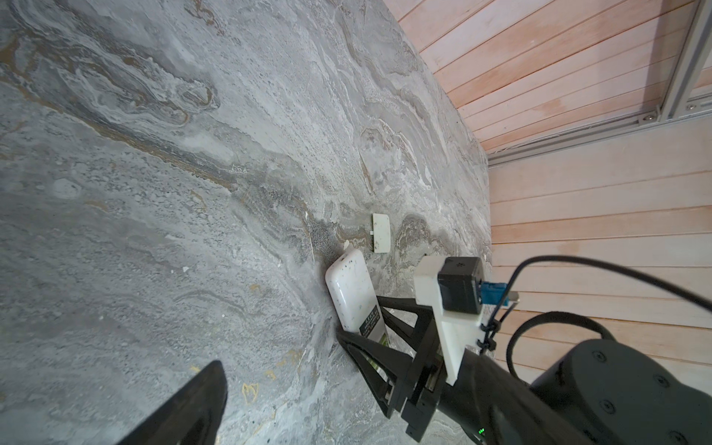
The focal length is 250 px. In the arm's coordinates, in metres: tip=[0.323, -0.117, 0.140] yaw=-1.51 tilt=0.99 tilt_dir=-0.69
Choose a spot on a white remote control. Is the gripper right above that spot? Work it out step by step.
White remote control: pixel (351, 295)
Where the gripper would land: (217, 330)
Offset right in the picture ~ 0.118 m
Offset up in the picture ~ 0.019 m
Picture right, in the arm's axes = (cos(yaw), sin(yaw)) = (cos(-1.51), sin(-1.51)) = (0.061, -0.998)
Picture up, in the arm's axes = (-sin(yaw), cos(yaw)) = (0.998, 0.061)
Move = offset right * picture right + offset up * picture up = 0.118 * (0.061, -0.998) + 0.019 * (0.998, 0.061) = (0.026, -0.117) m
Goal = tip + move = (0.323, -0.117) + (0.026, -0.117) = (0.349, -0.234) m
Distance to move = sqrt(0.026**2 + (-0.117)**2) = 0.120 m
Lined up (within 0.02 m)? 0.120 >= 0.02, so no
